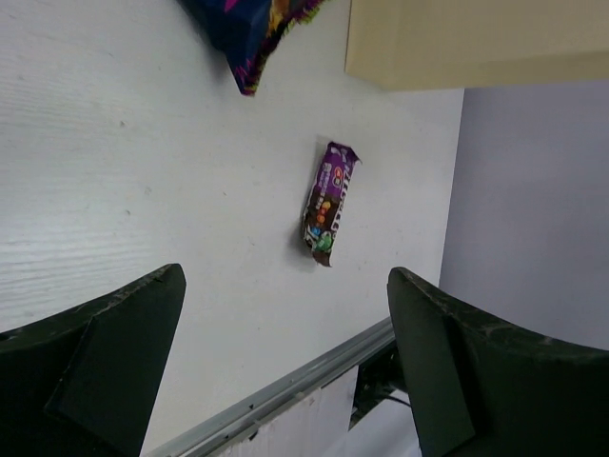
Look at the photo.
From where this photo was taken, how far away is the spot at [134, 408]?
Answer: I'd say 4.2 in.
30 in — is the spot at [312, 169] closer than that to the camera? Reply YES or NO.
Answer: YES
How far does the spot at [70, 283] lie from the point of view of this shot?
Answer: Close to 8.8 in.
Is the gap between the camera and the spot at [230, 204] smaller than 20 in? Reply YES or NO.
Answer: YES
camera to the spot at [225, 248] longer than camera to the spot at [63, 419]? Reply YES or NO.
Answer: YES
Compute the depth of the spot at [211, 427] in camera coordinates.
Answer: About 13.2 in from the camera.
